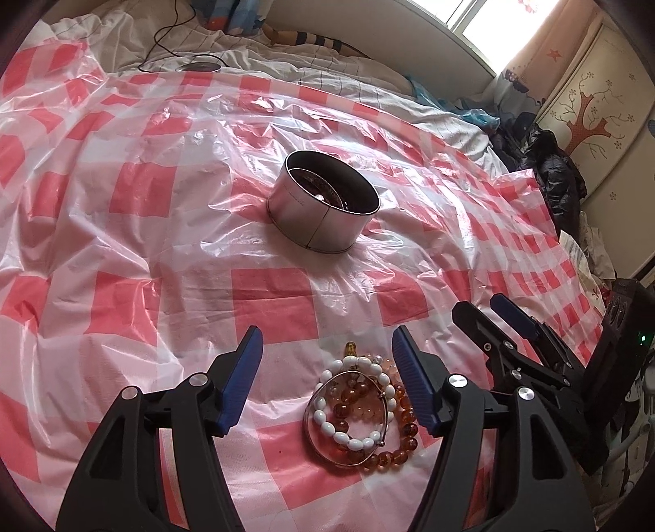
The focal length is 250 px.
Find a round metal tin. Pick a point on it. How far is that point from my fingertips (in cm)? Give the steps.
Where the fingertips would meet: at (325, 332), depth: about 13.1 cm
Round metal tin: at (319, 208), depth: about 19.5 cm
Forward = object depth - fingertip depth = 19.5 - 13.1 = 6.4 cm
Right of the fingertips: about -0.4 cm
Down from the fingertips: about -8.0 cm
Total distance = sqrt(forward^2 + right^2 + down^2) = sqrt(6.4^2 + (-0.4)^2 + (-8.0)^2) = 10.3 cm
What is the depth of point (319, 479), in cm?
11.1
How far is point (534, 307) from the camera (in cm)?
33.4
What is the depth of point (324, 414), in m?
0.143
